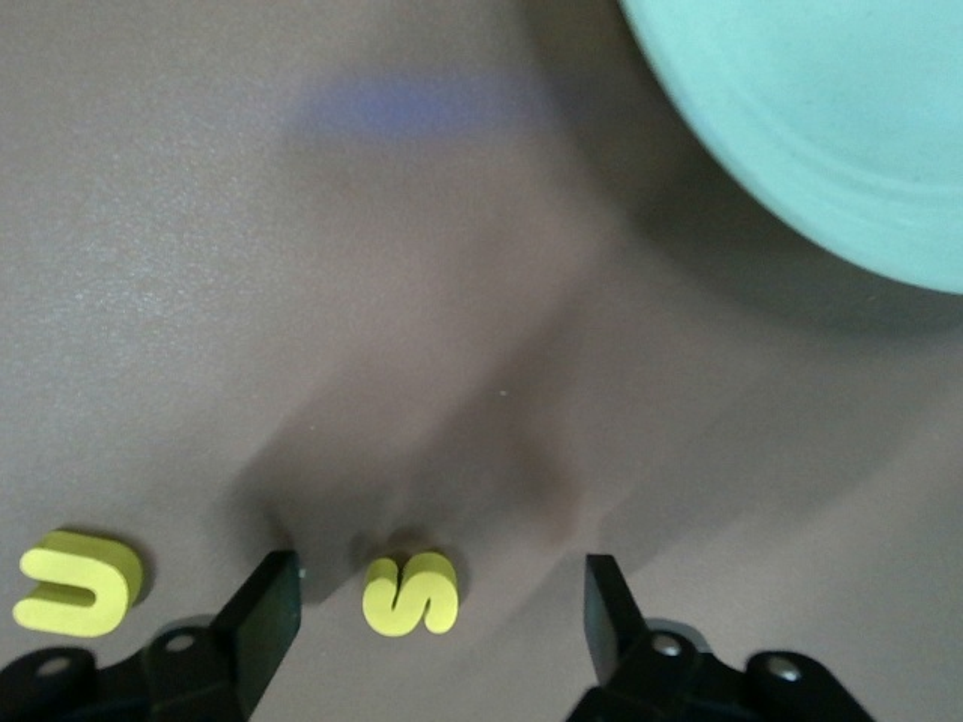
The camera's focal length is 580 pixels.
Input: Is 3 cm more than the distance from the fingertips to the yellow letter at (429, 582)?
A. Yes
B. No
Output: A
